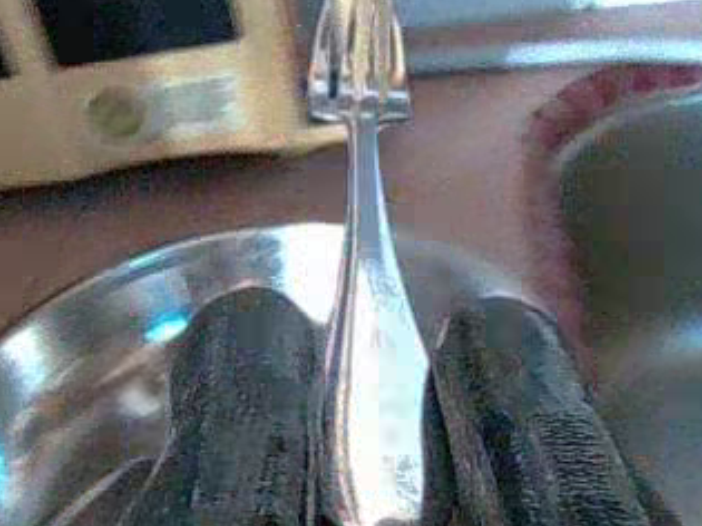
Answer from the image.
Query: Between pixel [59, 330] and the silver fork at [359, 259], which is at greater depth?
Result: pixel [59, 330]
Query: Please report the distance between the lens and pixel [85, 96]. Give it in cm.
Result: 32.7 cm
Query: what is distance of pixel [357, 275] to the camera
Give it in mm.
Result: 110 mm
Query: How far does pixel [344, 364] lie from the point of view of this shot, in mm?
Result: 100 mm
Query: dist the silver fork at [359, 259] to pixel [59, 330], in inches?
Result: 6.3 in
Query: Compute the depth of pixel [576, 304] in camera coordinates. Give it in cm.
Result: 29.0 cm
